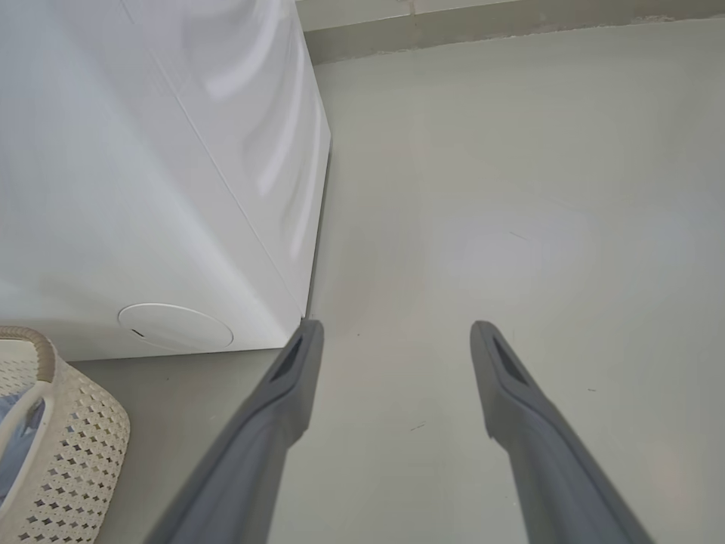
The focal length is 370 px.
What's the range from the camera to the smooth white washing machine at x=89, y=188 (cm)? about 22.1 cm
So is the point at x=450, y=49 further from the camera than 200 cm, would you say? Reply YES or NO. NO
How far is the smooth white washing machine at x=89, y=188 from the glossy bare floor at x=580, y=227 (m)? about 0.465 m
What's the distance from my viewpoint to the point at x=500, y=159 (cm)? about 51.9 cm
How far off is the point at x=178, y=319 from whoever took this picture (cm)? about 35.1 cm
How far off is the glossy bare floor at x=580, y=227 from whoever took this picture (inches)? about 16.7 in
